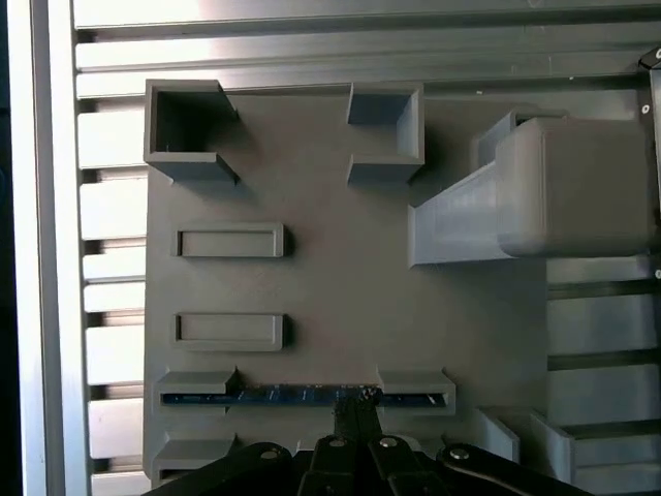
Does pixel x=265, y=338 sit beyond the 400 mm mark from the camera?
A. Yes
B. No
B
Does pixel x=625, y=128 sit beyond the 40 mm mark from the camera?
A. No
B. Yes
B
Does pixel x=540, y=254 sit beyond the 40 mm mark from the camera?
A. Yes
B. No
A
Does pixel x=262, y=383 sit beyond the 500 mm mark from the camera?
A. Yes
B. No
B
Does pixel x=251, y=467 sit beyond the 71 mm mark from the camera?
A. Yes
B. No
A
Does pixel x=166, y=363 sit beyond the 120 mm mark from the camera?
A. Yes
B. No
A
